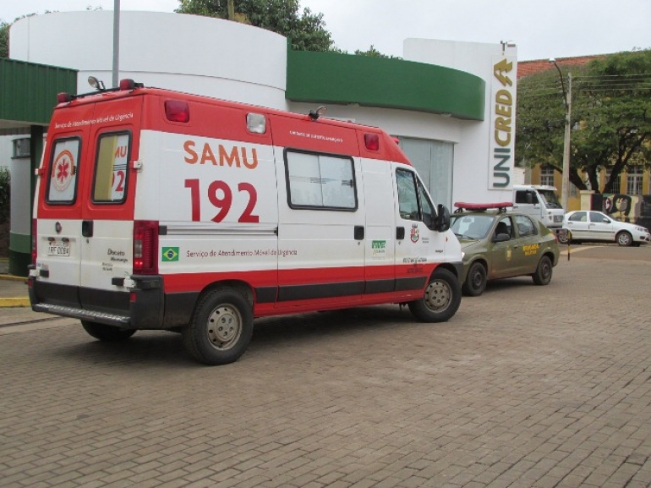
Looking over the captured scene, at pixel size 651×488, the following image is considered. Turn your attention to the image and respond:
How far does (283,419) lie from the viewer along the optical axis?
5477mm

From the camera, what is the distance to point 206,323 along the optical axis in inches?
278

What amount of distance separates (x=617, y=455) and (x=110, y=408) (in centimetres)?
385

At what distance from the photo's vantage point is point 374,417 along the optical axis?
5551 millimetres

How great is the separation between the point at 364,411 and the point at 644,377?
3.06 m

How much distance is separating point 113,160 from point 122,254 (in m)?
0.98

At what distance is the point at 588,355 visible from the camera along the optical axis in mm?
7840

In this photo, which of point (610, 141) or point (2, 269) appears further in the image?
point (610, 141)

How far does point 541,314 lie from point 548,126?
38.2 meters

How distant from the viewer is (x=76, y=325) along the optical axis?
972cm

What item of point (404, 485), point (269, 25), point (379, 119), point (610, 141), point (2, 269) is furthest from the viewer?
point (610, 141)

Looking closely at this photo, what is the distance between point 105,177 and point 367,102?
12978 millimetres

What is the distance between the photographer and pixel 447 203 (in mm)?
22188

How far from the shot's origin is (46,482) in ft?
13.9

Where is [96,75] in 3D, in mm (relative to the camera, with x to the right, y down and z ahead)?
(-4982, -3665, 15312)

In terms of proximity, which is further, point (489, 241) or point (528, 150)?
point (528, 150)

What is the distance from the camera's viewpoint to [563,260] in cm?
2216

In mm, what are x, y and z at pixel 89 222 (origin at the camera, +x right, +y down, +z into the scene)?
(-2368, -220, 7043)

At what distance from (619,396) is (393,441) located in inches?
96.5

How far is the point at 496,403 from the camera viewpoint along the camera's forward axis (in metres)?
5.96

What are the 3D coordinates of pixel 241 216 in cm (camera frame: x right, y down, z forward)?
(-88, -29, 737)

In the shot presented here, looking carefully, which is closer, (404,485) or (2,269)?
(404,485)

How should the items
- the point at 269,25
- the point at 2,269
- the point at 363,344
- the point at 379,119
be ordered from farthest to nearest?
1. the point at 269,25
2. the point at 379,119
3. the point at 2,269
4. the point at 363,344
